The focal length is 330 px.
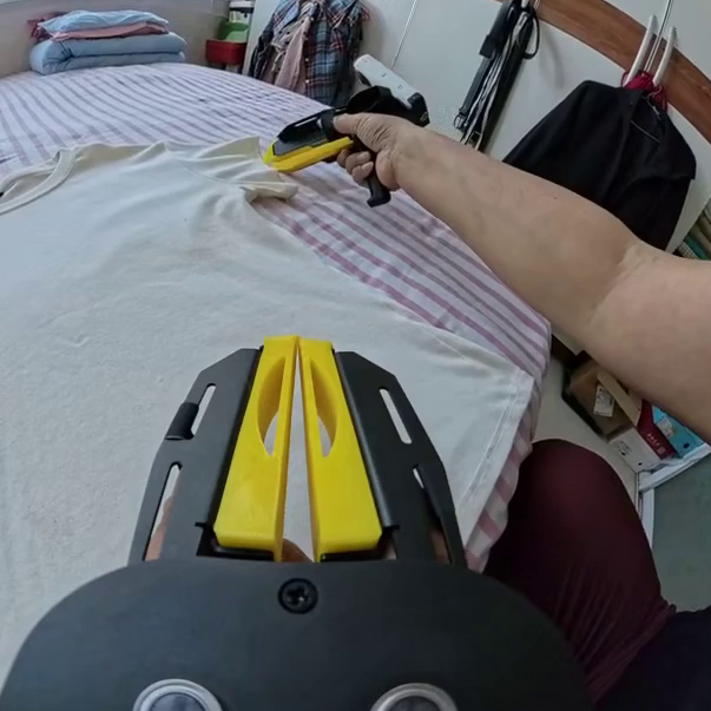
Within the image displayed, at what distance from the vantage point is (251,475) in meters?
0.071

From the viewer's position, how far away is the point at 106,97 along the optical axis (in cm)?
47.0

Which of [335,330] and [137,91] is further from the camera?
[137,91]

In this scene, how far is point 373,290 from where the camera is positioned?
12.29 inches

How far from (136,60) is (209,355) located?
1.338 meters

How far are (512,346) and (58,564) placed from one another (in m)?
0.420

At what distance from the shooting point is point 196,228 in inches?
11.24

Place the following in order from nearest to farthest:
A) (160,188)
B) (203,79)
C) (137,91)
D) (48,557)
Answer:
(48,557) → (160,188) → (137,91) → (203,79)

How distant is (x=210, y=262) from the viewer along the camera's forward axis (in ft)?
0.872

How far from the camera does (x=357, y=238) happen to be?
37.7cm

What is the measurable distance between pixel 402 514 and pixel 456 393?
209 millimetres

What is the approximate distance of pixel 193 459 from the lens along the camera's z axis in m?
0.071

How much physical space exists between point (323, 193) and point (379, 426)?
0.412 m

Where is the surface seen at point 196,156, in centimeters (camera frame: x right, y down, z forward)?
(-21.0, -27.8, 37.2)

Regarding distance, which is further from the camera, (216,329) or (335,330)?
(335,330)

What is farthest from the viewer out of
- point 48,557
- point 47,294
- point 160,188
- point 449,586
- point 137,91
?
point 137,91

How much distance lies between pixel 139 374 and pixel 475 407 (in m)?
0.250

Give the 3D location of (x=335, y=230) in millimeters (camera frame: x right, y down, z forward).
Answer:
(-20, -146, 373)

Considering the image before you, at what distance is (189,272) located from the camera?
0.822ft

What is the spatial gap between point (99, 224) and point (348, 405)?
32.1 centimetres

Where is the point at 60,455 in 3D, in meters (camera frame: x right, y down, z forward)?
(-0.164, 0.061, 0.135)

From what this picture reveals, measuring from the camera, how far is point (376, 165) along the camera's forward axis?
1.084 feet

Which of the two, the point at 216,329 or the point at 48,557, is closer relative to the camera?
the point at 48,557
